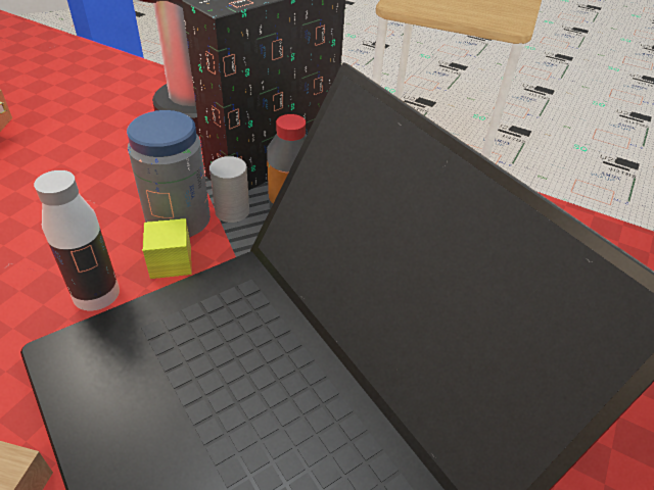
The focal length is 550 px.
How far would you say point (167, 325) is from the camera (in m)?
0.489

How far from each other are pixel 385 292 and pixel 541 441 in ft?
0.507

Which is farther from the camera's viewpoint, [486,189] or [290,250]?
[290,250]

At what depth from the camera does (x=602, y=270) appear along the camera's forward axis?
327 millimetres

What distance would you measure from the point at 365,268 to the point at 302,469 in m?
0.162

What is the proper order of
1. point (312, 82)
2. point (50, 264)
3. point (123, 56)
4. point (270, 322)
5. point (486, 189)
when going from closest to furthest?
point (486, 189), point (270, 322), point (50, 264), point (312, 82), point (123, 56)

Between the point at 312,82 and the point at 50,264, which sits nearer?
the point at 50,264

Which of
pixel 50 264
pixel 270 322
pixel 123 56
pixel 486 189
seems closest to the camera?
pixel 486 189

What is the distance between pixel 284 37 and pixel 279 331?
301mm

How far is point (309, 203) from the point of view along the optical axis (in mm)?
506

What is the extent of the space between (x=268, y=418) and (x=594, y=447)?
10.27 inches

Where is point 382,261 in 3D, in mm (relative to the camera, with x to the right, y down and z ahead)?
(45, 14, 443)

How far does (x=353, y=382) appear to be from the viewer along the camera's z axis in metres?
0.456

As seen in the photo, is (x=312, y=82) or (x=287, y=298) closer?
(x=287, y=298)

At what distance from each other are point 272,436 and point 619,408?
0.240 m

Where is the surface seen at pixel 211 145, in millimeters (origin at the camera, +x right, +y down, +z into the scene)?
(-132, -113, 620)

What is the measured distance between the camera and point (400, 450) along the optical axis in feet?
1.361

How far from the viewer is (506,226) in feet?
1.216

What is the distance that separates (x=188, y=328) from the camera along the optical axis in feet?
1.600

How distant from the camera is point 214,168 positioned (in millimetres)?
578

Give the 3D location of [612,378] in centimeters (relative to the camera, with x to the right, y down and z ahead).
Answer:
(16.7, 7.8, 32.0)

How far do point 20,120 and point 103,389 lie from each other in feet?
1.567

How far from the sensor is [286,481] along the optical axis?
39.4 cm
